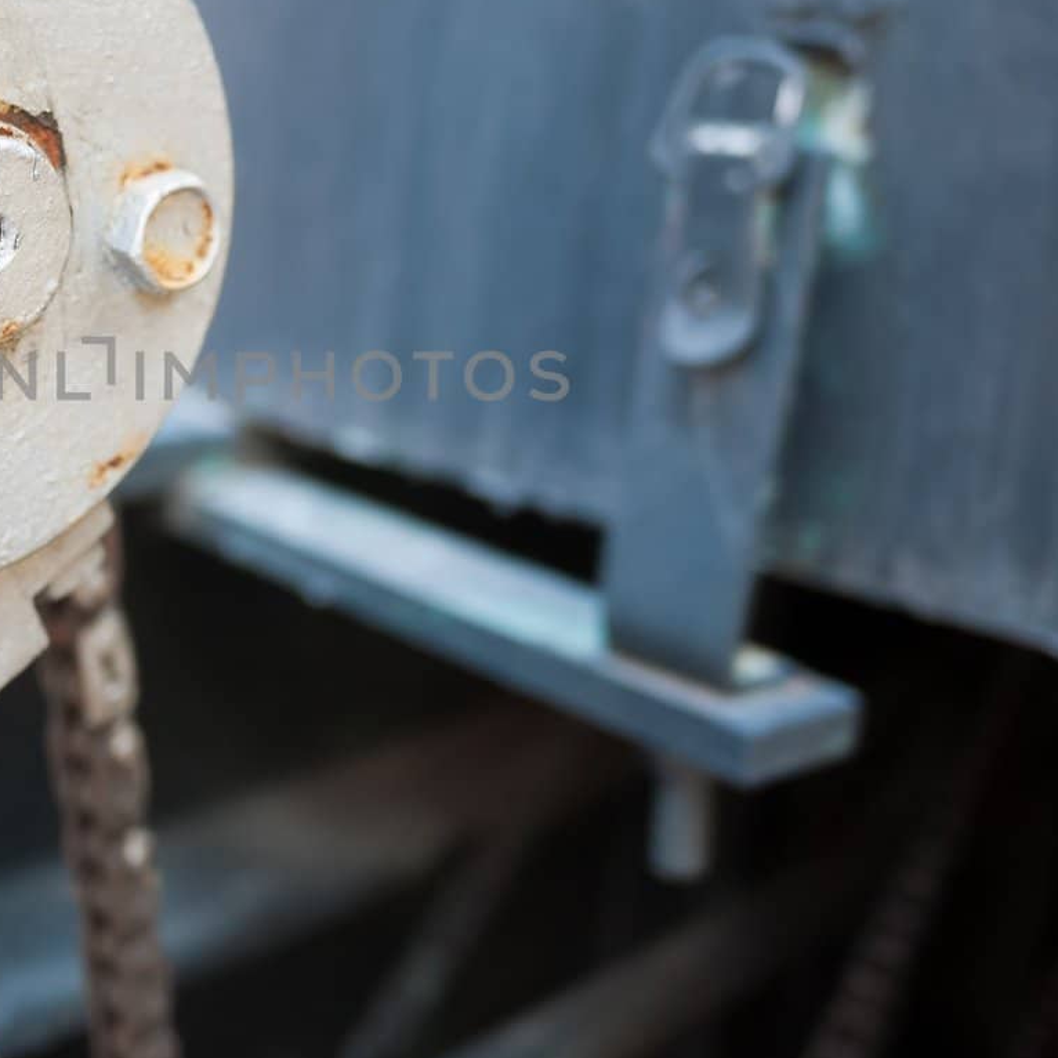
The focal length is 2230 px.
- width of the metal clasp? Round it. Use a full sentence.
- The real width of the metal clasp is roughly 1 inch.
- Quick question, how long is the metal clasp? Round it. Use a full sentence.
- The actual length of the metal clasp is close to 3 inches.
